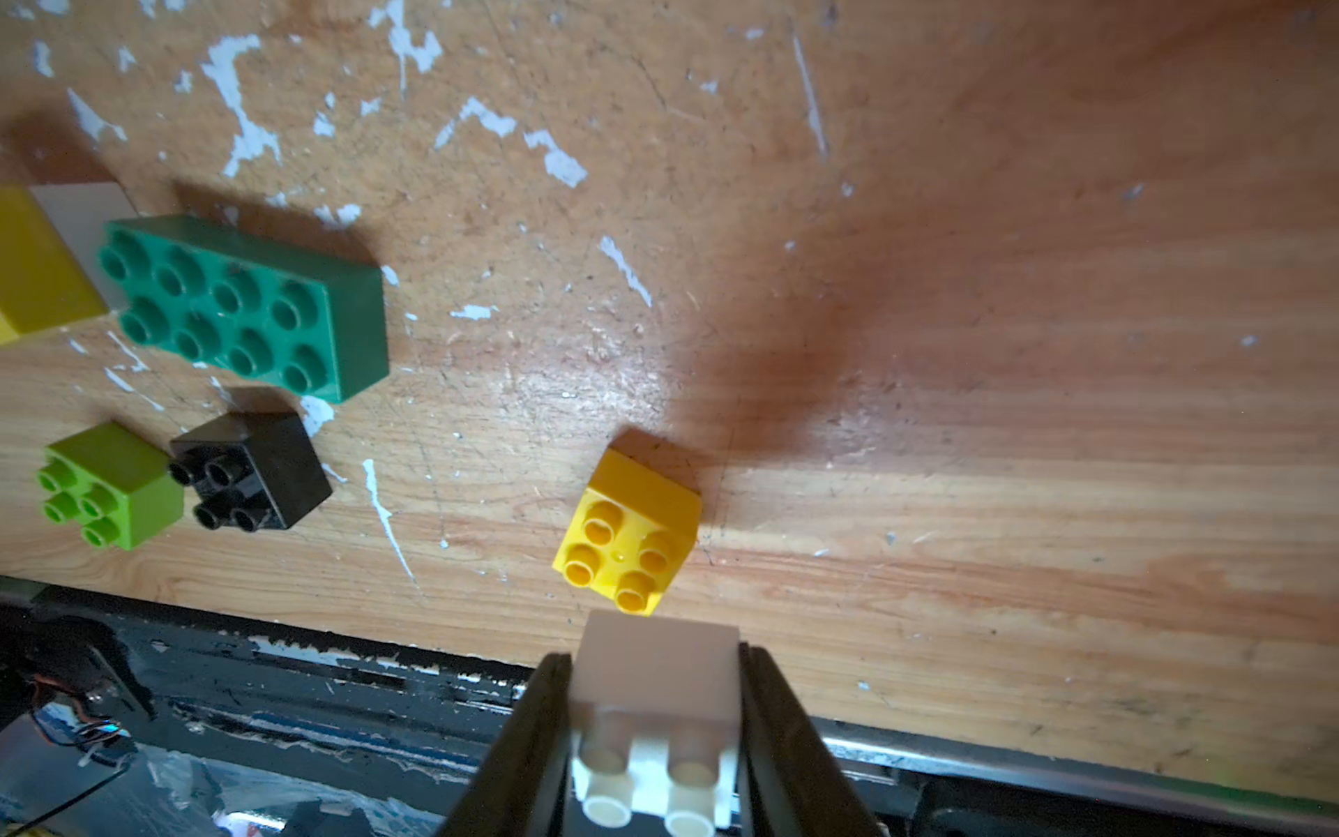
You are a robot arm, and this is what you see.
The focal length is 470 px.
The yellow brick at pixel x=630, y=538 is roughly 3.2 cm across.
